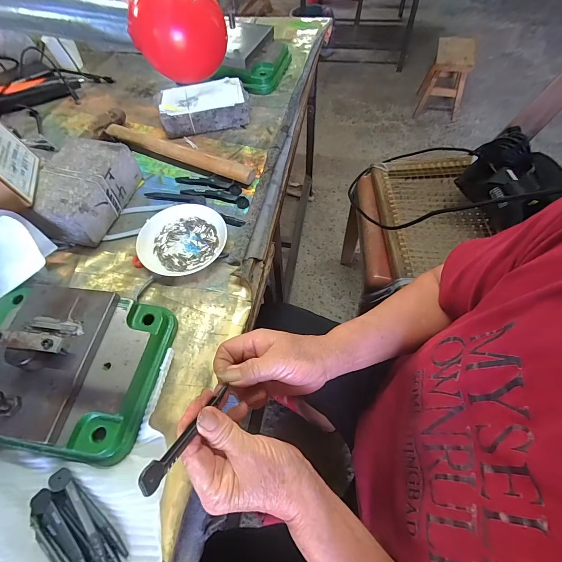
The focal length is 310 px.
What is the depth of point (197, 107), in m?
0.553
